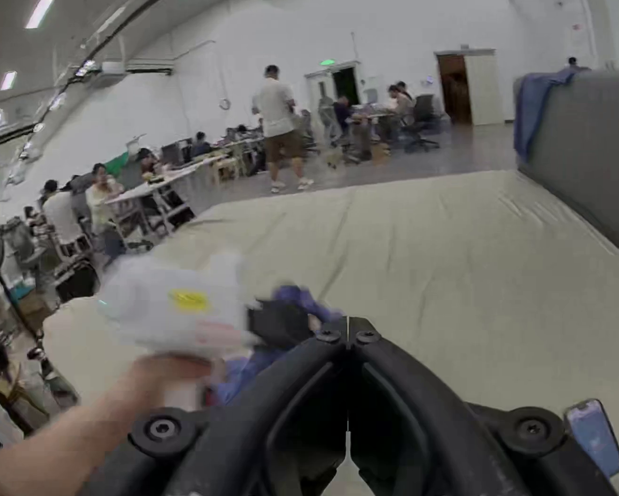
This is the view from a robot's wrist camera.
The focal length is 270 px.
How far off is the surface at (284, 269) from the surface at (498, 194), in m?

roughly 0.930 meters

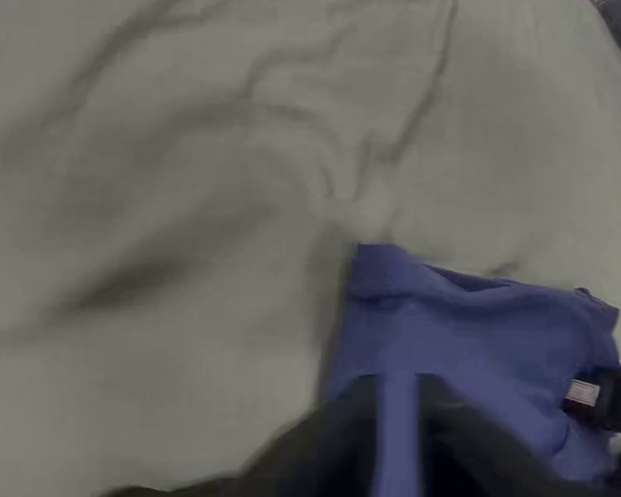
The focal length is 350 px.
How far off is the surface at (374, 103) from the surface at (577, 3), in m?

roughly 1.039 meters

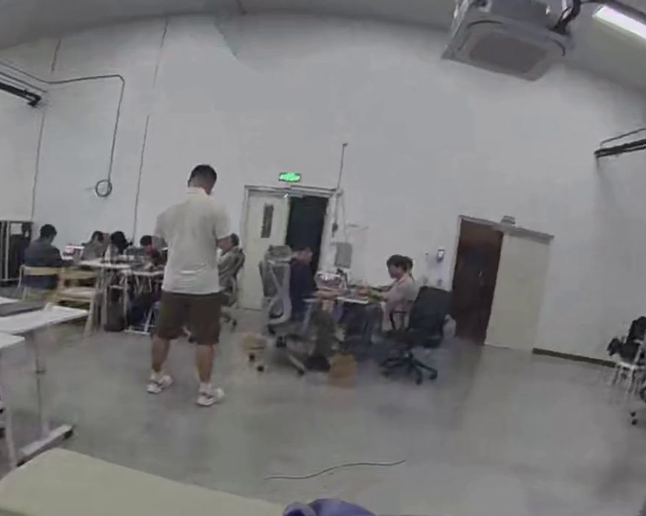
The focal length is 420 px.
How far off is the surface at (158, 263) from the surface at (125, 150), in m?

roughly 3.421 meters

